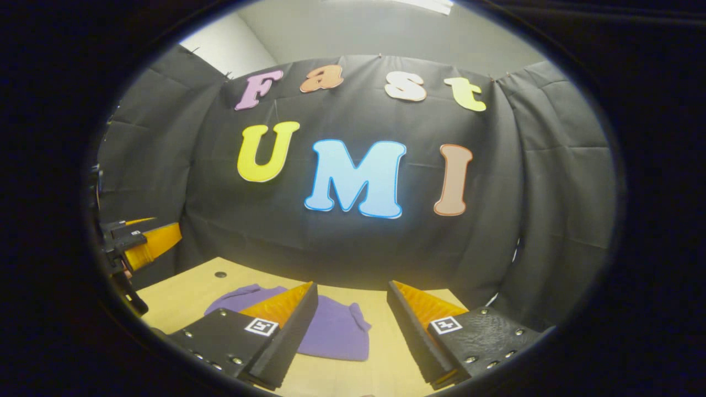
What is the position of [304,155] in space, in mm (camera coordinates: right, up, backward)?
(-189, 206, -633)

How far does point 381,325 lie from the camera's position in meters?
0.40

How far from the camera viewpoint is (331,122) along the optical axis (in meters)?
0.62

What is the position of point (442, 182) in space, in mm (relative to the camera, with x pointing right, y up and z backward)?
(314, 84, -571)

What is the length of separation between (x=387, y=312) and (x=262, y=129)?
96.9 cm

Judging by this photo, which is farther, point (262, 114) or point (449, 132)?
point (262, 114)

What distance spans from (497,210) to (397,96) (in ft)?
2.18

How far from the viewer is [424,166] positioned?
1.884 feet

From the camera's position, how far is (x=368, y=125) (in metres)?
0.60

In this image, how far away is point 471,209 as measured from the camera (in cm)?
57.5

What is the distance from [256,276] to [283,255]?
16.5cm

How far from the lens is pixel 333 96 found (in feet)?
2.04

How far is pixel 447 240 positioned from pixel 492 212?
235mm

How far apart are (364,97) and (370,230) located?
597mm

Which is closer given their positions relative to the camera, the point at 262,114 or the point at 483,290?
the point at 483,290

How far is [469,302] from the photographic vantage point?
541 mm

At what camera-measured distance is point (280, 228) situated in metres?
0.64

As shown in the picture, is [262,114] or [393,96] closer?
[393,96]

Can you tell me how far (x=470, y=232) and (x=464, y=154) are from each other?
346mm

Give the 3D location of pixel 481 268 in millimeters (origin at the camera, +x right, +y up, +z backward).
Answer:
(533, -309, -547)

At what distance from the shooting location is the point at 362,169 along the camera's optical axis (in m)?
0.59
